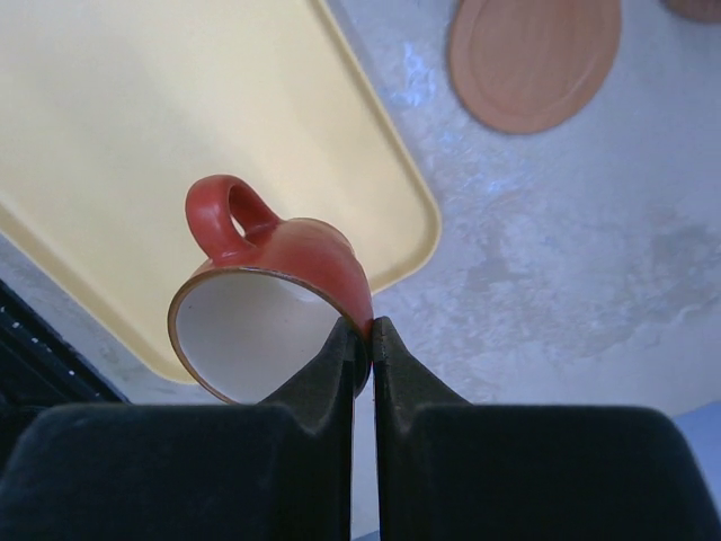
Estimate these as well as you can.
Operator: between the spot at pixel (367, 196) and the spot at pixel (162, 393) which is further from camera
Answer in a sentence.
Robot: For the spot at pixel (367, 196) versus the spot at pixel (162, 393), the deeper object is the spot at pixel (162, 393).
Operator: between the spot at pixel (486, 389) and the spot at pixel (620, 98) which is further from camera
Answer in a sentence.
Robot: For the spot at pixel (486, 389) versus the spot at pixel (620, 98), the deeper object is the spot at pixel (486, 389).
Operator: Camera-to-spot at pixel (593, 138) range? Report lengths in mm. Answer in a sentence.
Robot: The image puts the spot at pixel (593, 138) at a depth of 260 millimeters.
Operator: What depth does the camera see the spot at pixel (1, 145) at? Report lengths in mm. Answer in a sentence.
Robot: Measured from the camera, the spot at pixel (1, 145) is 240 millimeters away.
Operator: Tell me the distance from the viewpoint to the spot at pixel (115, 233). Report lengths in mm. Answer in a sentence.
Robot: The spot at pixel (115, 233) has a depth from the camera of 267 millimeters.
